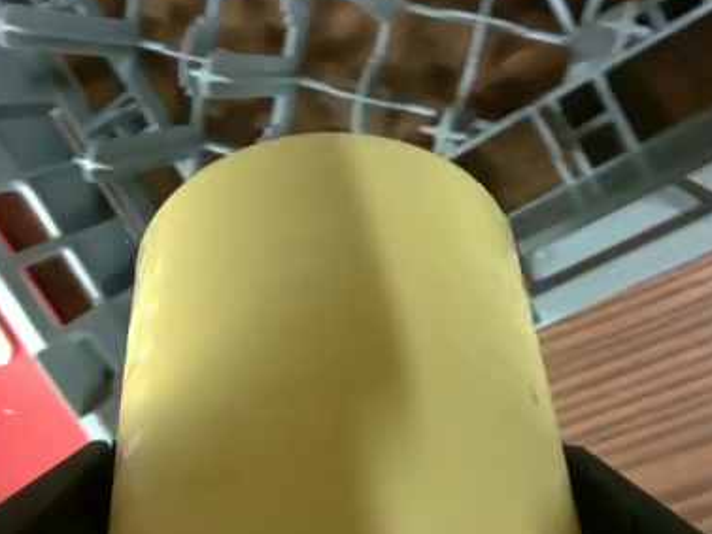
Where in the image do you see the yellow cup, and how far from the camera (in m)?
[339,346], 0.073 m

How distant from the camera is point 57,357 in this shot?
0.223 meters

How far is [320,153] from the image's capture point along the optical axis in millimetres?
89

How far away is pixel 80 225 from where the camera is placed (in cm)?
26.0

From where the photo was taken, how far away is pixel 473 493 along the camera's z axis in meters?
0.070

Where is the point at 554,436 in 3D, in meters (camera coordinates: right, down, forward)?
(0.027, 0.023, 0.086)

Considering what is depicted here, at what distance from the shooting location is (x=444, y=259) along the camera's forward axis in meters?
0.085

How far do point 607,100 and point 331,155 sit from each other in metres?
0.183

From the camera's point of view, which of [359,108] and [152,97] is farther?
[152,97]

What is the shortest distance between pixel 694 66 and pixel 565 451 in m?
0.201

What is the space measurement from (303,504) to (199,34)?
9.02 inches

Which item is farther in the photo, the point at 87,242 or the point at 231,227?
the point at 87,242

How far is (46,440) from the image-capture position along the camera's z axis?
1.188 feet

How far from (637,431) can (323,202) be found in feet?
0.841

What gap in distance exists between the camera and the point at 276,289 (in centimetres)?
7.8

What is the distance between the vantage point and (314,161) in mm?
88

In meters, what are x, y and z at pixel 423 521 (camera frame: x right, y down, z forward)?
(0.007, 0.027, 0.066)

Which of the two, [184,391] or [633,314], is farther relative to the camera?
[633,314]
